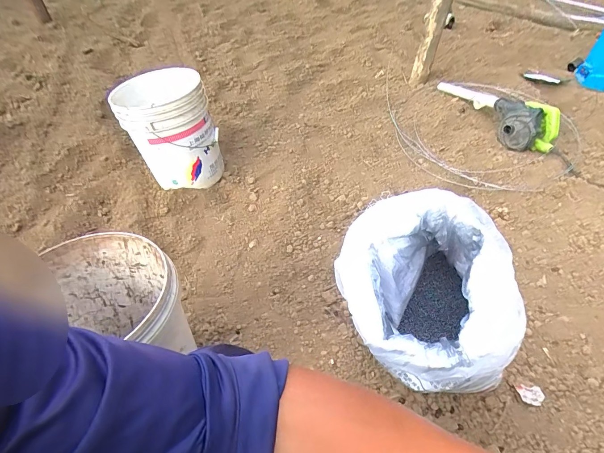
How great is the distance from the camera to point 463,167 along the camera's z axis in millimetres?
1444

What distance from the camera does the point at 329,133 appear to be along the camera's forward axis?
66.82 inches

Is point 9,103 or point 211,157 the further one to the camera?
point 9,103

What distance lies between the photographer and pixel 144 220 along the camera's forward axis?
1301mm

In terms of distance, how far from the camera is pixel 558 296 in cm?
102.4

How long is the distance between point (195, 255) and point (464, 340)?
0.921 metres

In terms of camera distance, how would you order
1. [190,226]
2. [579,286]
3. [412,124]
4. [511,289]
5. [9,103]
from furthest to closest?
[9,103], [412,124], [190,226], [579,286], [511,289]

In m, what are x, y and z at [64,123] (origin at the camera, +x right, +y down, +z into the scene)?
(-1.329, -0.578, 1.958)

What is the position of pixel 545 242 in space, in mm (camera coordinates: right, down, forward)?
(817, 55, 1177)

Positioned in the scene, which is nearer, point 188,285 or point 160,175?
point 188,285

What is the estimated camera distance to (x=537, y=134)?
1.435 metres

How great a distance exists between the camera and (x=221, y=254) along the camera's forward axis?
3.888ft

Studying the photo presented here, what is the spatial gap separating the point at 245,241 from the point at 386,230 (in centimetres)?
73.2

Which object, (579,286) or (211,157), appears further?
(211,157)

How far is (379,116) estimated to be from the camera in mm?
1799

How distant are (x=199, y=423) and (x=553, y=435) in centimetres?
87.2

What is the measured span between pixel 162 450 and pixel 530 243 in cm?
129.3

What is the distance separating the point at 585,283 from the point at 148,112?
1464mm

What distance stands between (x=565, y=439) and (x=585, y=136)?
1416 millimetres

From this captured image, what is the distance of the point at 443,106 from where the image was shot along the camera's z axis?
1764mm

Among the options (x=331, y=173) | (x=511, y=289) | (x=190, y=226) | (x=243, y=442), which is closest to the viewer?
(x=243, y=442)

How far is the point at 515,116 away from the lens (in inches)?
57.36

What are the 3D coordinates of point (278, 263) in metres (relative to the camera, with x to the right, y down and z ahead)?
(-0.073, 0.115, 1.097)
